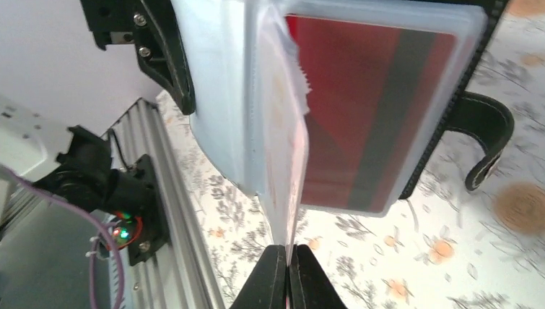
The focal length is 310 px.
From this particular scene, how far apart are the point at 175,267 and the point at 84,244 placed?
24.0cm

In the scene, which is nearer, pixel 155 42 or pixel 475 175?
pixel 155 42

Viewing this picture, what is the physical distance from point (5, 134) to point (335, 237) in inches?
13.62

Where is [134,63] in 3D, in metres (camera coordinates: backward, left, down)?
(-0.670, 0.294, -0.195)

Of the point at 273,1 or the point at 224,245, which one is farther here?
the point at 224,245

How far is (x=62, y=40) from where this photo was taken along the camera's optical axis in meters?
0.59

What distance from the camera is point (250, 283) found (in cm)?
6.8

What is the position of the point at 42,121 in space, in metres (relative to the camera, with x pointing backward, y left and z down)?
(-0.360, 0.261, -0.037)

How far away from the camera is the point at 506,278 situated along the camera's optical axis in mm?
209

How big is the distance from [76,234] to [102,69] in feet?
1.07

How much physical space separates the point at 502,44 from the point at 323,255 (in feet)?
0.89

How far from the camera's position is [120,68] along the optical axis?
66.2cm

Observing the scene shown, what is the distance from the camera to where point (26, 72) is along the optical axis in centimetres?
59.8

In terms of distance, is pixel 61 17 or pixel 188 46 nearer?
pixel 188 46

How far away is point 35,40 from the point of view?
57.5 cm

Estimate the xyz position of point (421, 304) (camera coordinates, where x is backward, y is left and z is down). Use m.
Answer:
(-0.231, -0.113, 0.114)

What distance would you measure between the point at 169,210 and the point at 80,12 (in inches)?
16.40

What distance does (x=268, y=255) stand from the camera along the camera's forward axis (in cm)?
8.2

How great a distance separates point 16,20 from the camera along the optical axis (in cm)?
54.7

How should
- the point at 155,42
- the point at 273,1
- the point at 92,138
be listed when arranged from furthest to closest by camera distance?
the point at 92,138, the point at 155,42, the point at 273,1

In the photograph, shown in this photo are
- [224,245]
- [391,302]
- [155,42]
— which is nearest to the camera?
[155,42]

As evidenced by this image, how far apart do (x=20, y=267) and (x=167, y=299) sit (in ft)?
1.49

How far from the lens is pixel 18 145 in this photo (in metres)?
0.33
